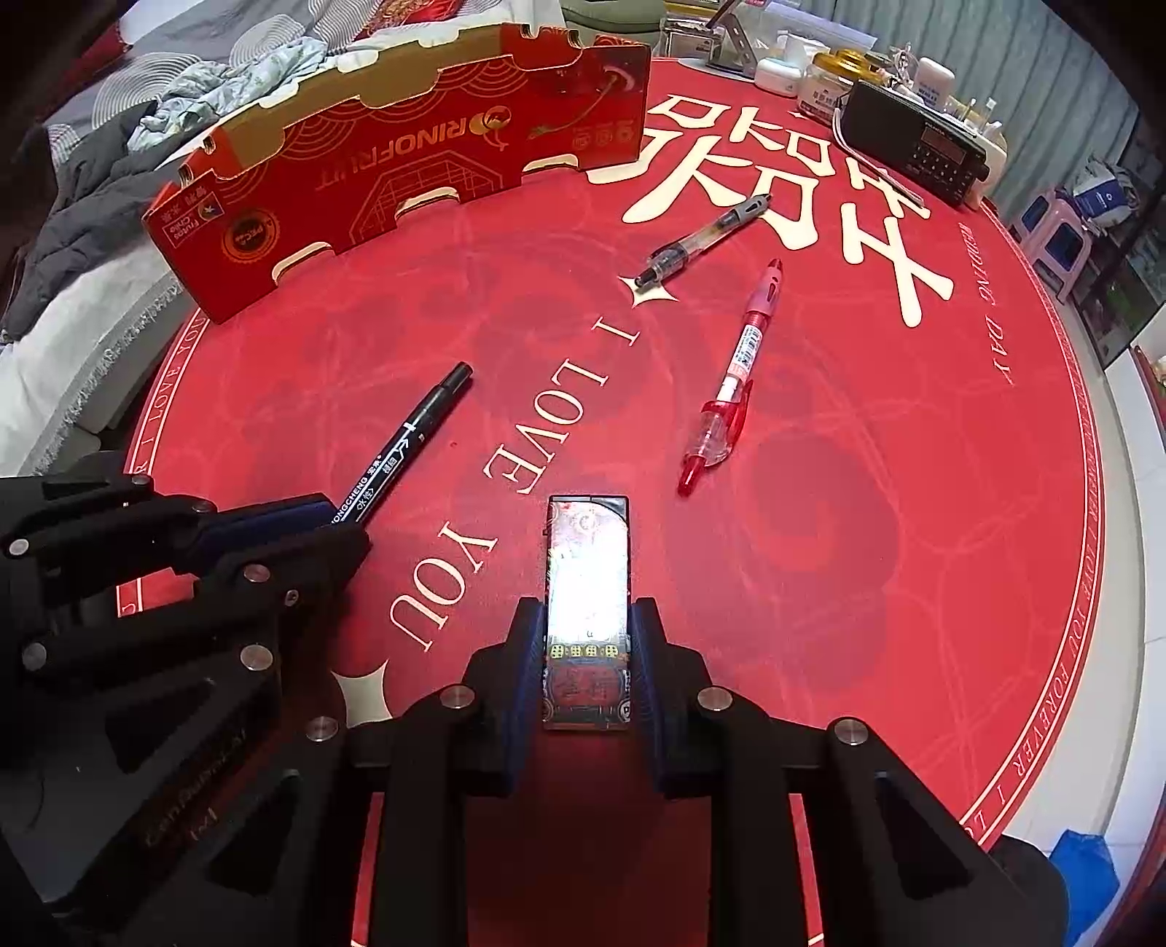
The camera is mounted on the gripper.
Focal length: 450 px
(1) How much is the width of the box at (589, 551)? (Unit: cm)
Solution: 2.1 centimetres.
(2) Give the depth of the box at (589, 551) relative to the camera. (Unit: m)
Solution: 0.125 metres.
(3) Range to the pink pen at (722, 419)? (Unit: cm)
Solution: 14.6 centimetres.
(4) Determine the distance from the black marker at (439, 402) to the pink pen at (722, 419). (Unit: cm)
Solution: 9.8 centimetres.
